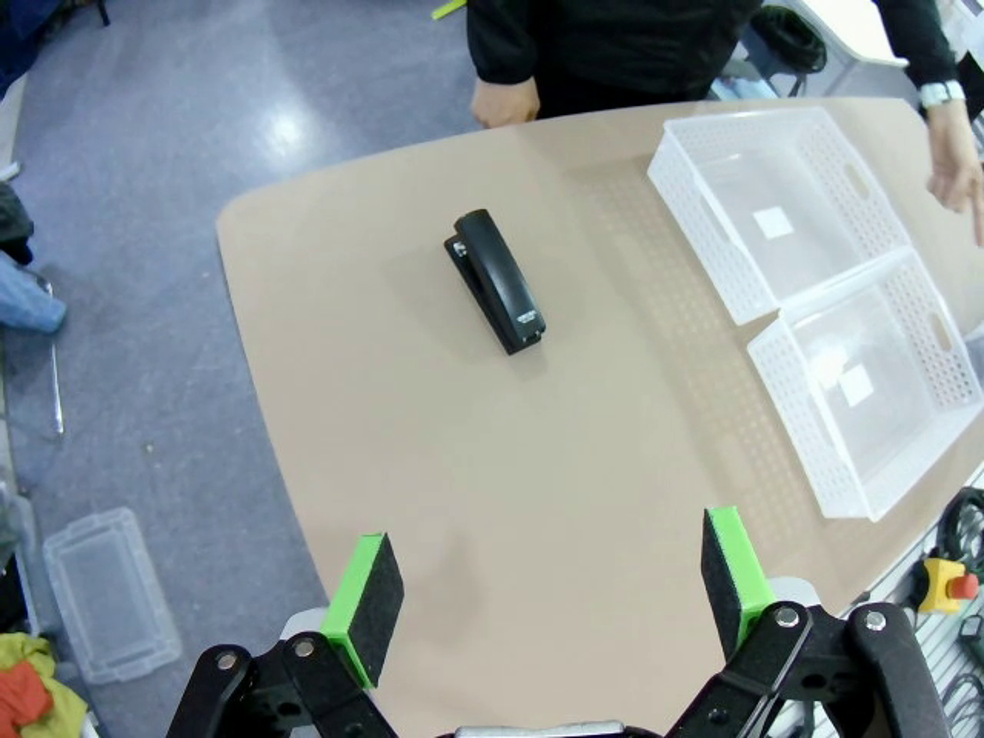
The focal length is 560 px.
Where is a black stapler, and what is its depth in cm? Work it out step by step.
Pixel: (477, 246)
Edges: (460, 219), (531, 345)
Apparent span = sqrt((531 - 460)**2 + (345 - 219)**2) = 145 px
True span ~ 11.7 cm
Distance from the camera = focal length * true span / apparent span = 560 * 11.7 / 145 = 45.2 cm
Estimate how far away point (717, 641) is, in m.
0.42
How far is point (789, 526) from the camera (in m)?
0.47
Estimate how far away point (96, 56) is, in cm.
156.9
